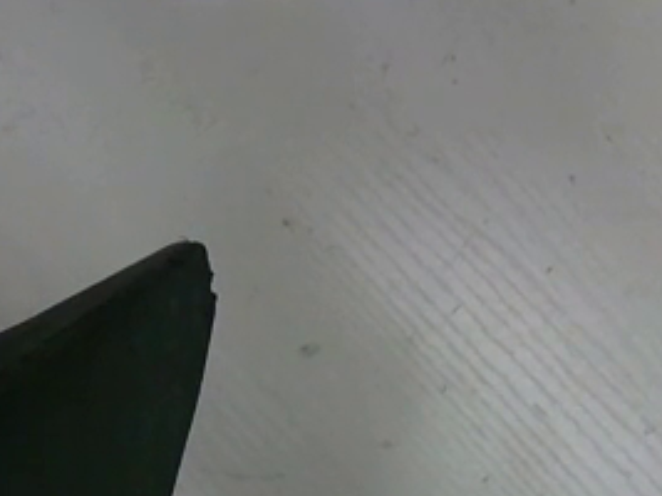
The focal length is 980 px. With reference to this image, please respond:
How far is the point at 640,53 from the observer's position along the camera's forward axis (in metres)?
0.29

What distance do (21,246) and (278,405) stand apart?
0.255 ft

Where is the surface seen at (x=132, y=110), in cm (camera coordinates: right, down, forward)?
(-5.3, -3.8, 27.7)

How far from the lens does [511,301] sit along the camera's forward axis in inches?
10.99

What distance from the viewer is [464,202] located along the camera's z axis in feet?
0.92

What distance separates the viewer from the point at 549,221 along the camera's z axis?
283 mm

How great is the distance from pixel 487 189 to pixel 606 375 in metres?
0.06

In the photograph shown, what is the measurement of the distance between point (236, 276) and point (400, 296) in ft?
0.15

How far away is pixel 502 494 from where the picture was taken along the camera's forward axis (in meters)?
0.27

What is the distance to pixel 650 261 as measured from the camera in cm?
28.4

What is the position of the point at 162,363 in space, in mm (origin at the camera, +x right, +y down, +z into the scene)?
(-21, 15, 136)

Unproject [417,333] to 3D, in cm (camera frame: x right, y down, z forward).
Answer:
(2.5, 2.3, 27.6)

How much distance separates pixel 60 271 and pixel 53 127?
38 millimetres

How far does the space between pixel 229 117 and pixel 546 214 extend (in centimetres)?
9.4

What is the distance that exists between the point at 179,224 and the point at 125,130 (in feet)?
0.10

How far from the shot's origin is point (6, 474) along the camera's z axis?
0.323ft

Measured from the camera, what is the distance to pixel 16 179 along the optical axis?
27.2 centimetres

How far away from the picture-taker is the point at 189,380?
0.15 metres
